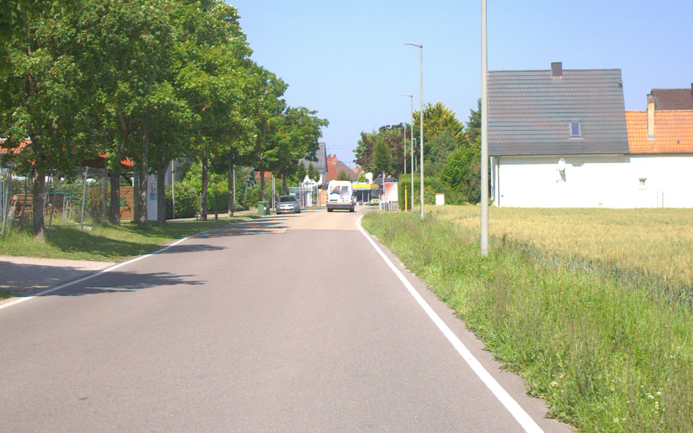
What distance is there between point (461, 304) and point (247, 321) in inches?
142

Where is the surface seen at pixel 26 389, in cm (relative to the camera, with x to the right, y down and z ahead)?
(-249, 134, 1111)

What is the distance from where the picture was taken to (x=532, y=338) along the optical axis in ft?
40.4

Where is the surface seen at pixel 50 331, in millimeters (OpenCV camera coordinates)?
(-3248, 1262, 15683)

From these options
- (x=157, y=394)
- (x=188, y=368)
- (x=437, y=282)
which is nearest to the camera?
(x=157, y=394)

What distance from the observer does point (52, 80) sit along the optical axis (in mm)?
32144

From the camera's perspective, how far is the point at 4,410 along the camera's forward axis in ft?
32.8

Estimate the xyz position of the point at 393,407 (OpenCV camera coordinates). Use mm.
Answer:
(342, 1371, 10317)

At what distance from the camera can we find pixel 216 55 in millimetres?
47687

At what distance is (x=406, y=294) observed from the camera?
2176 centimetres

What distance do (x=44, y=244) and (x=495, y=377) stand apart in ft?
77.5

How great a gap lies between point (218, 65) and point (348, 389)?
3945 centimetres

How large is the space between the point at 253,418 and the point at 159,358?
360 centimetres

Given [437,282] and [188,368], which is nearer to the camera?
[188,368]

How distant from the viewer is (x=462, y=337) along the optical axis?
612 inches

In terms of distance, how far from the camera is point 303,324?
16.9 metres

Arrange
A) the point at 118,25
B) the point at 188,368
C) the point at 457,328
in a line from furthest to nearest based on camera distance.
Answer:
the point at 118,25 → the point at 457,328 → the point at 188,368

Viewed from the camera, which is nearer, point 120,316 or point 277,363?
point 277,363

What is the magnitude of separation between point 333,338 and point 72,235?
82.7 feet

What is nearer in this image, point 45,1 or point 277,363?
point 277,363

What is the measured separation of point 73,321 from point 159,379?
18.1ft

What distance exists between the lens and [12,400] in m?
10.6

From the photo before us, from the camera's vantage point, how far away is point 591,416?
9052mm
